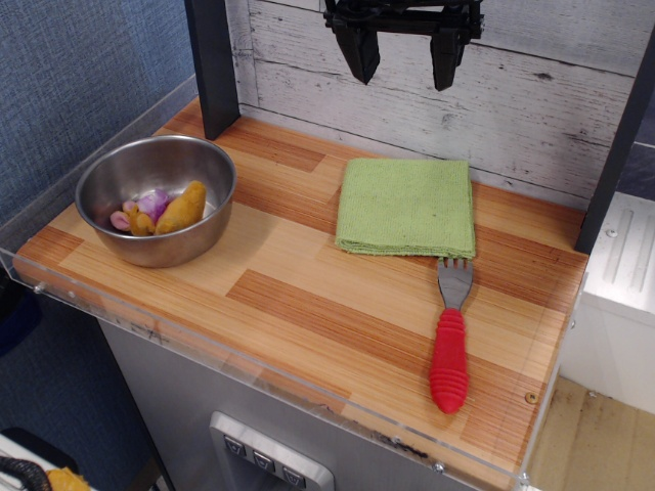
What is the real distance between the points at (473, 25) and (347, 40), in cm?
8.0
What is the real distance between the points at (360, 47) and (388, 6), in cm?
4.5
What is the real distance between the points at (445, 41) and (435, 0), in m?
0.024
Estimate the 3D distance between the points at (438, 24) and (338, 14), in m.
0.064
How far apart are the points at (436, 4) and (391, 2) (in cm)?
2.6
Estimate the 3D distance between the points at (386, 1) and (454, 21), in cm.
4.2
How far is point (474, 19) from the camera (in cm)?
36.4
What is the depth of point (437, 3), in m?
0.355
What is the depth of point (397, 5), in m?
0.362
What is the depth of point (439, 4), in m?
0.355
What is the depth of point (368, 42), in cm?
41.5
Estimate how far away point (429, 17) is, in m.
0.376
